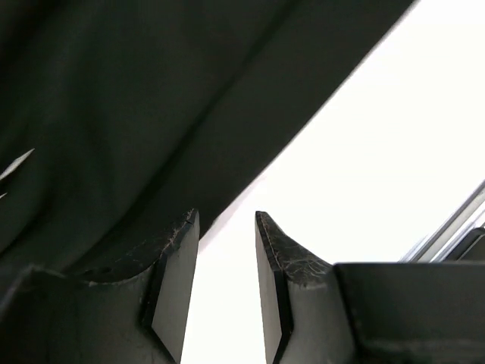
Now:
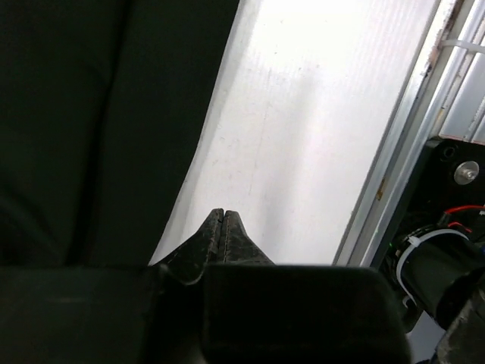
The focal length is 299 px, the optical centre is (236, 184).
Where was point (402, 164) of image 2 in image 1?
[447, 240]
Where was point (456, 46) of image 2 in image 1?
out of view
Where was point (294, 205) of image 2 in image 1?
[347, 241]
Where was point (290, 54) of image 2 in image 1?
[409, 105]
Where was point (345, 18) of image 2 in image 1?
[462, 97]
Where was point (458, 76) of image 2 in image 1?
out of view
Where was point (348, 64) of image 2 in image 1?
[447, 134]
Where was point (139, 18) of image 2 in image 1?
[314, 14]
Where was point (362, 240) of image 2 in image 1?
hidden
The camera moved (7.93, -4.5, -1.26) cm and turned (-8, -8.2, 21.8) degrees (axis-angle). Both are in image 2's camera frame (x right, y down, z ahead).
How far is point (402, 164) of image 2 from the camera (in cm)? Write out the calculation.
In image 1: (447, 240)
Lens distortion: small
Without the rotation = (447, 240) rotated by (8, 8.2, -21.8) degrees = (517, 102)
Parallax in x = 517 − 402 = 115 px
Pixels from centre = 517 − 236 = 281 px
Depth = (focal length × move right − pixels from centre × move ahead) ÷ parallax = (299 × 7.93 − 281 × (-1.26)) ÷ 115 = (2371.07 − (-354.06)) ÷ 115 = 2725.13 ÷ 115 = 23.7 cm
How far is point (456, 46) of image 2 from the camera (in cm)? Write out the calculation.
In image 1: out of view, so can't triangulate
Depth by eye ≈ 19.9 cm
